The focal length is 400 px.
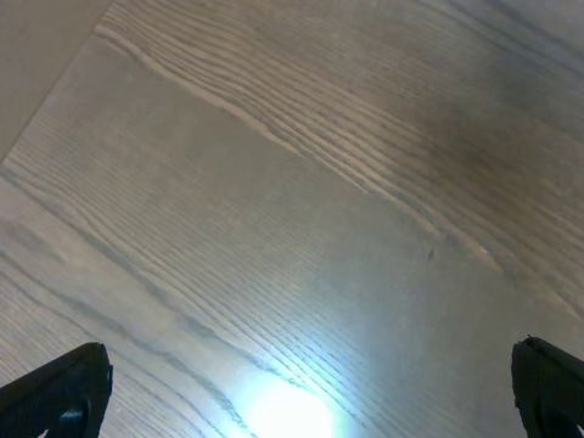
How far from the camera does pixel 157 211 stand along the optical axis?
0.421m

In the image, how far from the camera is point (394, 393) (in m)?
0.343

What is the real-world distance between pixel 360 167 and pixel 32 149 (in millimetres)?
370

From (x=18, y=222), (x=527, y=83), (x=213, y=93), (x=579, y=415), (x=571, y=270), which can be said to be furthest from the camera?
(x=18, y=222)

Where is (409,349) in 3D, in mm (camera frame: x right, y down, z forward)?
(106, 117, 346)

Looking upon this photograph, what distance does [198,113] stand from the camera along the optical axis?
16.84 inches

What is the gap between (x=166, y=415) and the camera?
0.386m

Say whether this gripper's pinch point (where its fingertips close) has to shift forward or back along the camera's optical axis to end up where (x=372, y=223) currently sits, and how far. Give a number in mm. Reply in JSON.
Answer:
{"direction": "forward", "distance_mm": 275}

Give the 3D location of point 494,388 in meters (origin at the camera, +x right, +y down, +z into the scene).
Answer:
(0.175, 0.147, 0.326)

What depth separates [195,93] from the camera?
0.433 meters

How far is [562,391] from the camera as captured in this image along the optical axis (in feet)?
0.234

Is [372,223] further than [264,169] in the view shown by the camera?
No

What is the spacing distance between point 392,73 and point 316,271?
0.211 metres

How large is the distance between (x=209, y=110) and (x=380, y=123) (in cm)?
17.9

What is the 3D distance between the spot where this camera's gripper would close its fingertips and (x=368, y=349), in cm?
28.0

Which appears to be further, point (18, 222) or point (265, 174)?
point (18, 222)

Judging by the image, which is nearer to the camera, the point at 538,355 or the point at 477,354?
the point at 538,355

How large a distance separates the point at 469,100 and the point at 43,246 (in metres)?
0.466

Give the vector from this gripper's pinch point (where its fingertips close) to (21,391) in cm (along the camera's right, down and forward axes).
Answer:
(-5.5, -0.3, -2.1)

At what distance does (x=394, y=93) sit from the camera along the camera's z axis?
0.385m

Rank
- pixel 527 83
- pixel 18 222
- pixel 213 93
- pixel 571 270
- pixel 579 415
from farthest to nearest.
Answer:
pixel 18 222
pixel 213 93
pixel 527 83
pixel 571 270
pixel 579 415

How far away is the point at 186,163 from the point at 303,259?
0.160 m

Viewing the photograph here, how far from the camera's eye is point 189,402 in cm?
38.3

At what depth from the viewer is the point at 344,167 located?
384 millimetres

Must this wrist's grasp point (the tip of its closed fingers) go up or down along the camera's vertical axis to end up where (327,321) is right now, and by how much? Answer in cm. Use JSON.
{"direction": "down", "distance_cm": 6.2}

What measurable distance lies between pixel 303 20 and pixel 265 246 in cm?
24.3

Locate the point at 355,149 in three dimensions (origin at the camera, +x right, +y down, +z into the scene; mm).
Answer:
(63, -69, 385)
